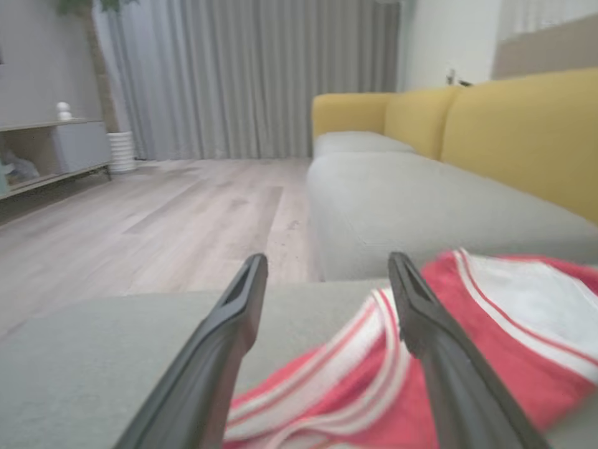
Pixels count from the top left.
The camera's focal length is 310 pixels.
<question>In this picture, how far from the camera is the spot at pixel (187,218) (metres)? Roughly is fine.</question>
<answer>1.72</answer>
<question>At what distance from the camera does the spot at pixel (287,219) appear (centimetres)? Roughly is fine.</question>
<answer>165</answer>
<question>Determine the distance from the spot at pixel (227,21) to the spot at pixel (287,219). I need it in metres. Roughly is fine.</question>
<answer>2.64</answer>
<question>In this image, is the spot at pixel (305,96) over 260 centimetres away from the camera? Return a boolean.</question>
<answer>True</answer>
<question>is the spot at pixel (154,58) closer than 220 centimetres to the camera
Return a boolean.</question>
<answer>False</answer>
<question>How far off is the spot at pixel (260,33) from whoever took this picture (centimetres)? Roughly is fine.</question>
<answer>321</answer>
